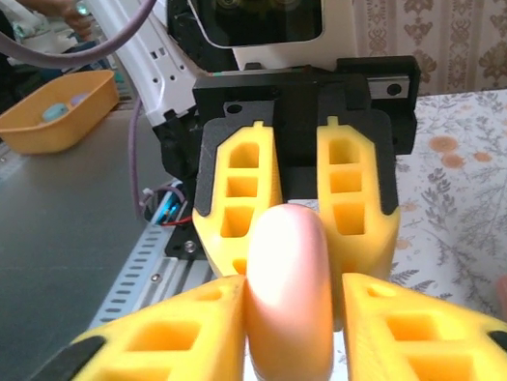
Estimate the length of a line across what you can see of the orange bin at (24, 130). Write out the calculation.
Real size ≈ 23.3 cm
Edges: (11, 147), (113, 77)
Size in the image = √((113 − 11)² + (147 − 77)²) = 124 px
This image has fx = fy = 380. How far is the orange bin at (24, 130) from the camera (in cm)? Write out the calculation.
Distance from the camera = focal length × real size ÷ size in the image = 380 × 23.3 ÷ 124 = 71.4 cm
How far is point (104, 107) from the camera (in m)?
0.794
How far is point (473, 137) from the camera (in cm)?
53.6
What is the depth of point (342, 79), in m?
0.149
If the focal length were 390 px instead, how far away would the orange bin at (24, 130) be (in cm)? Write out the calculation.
Distance from the camera = focal length × real size ÷ size in the image = 390 × 23.3 ÷ 124 = 73.3 cm
